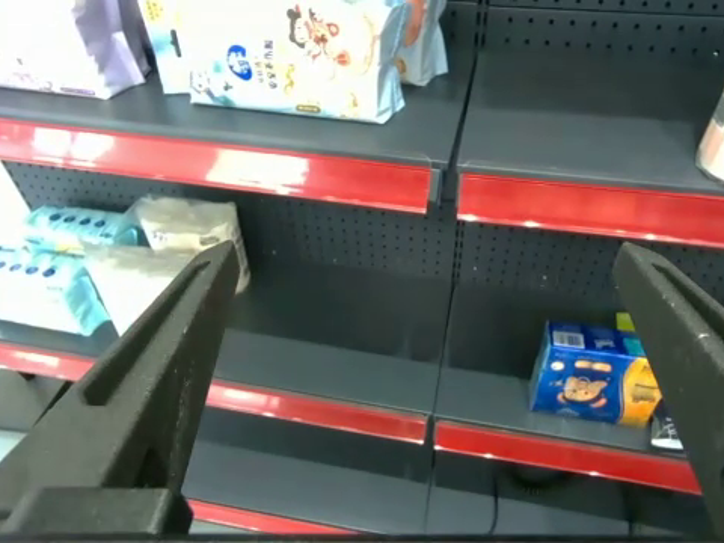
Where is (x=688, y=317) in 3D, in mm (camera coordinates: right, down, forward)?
(64, 9, 91)

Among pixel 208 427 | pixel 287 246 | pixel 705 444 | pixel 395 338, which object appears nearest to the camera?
pixel 705 444

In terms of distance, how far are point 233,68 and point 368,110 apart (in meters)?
0.137

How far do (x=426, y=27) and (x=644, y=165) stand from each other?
0.262 metres

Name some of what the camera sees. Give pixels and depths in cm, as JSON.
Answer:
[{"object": "blue box", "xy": [592, 374], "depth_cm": 61.8}]

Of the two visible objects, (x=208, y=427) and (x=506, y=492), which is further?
(x=208, y=427)

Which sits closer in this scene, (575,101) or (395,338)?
(575,101)

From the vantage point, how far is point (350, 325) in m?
0.843

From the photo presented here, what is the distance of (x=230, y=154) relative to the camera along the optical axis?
1.520 feet

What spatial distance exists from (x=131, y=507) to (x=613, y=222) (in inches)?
16.31

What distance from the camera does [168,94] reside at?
0.548 meters

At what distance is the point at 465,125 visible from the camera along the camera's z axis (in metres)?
0.470

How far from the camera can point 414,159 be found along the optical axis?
16.68 inches

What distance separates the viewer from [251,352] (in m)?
0.813

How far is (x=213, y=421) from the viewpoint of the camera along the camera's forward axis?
118.2cm

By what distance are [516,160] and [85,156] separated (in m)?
0.420

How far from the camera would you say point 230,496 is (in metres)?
1.039

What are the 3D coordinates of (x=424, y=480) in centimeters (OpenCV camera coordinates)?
(13.6, 44.7, 102.4)
